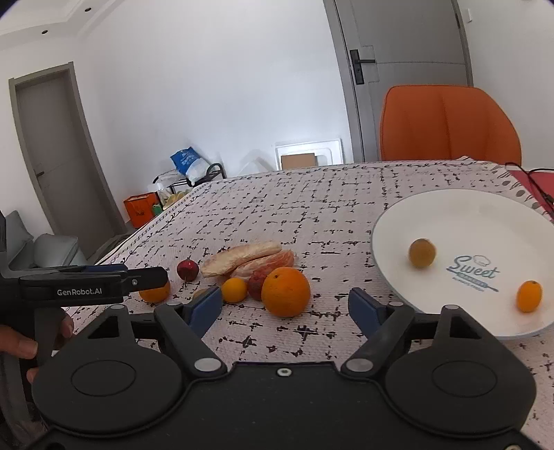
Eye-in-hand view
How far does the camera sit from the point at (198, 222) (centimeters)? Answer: 41.5 centimeters
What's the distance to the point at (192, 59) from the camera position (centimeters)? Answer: 157.2 centimeters
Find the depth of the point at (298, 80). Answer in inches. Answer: 59.2 inches
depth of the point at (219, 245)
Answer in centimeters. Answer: 32.8 centimeters
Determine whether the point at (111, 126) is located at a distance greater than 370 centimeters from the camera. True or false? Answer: false
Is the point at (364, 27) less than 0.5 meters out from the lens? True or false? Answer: false
